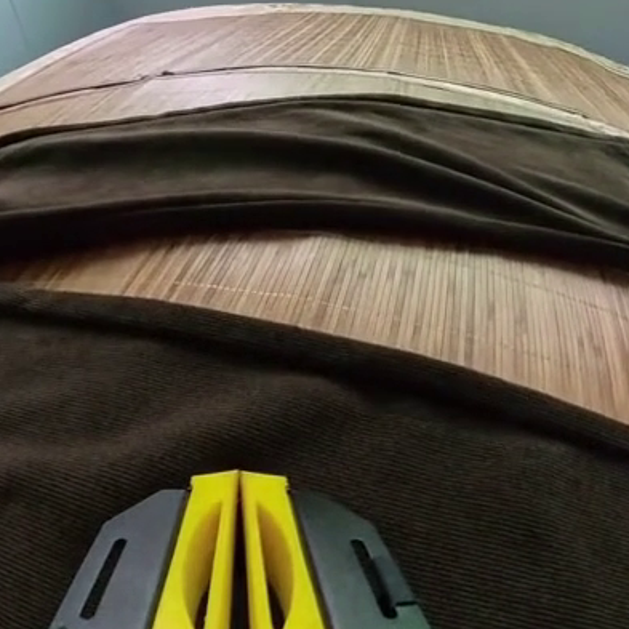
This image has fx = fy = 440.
Query: How much farther off is pixel (x=607, y=352) than pixel (x=240, y=392) in inches?
Result: 2 inches
Query: What's the spatial distance between pixel (x=512, y=327) and pixel (x=381, y=213) in inches?
Result: 5 inches
Query: Compared with pixel (x=197, y=172), is pixel (x=570, y=381) closer to the camera? Answer yes or no.
Result: Yes
Query: Find the depth of pixel (x=540, y=149). [inches]
Result: 18 inches
Query: I want to know how far pixel (x=512, y=327) is from the camera. [inches]
Result: 10 inches
Query: depth of pixel (x=381, y=213)
[inches]
Result: 13 inches
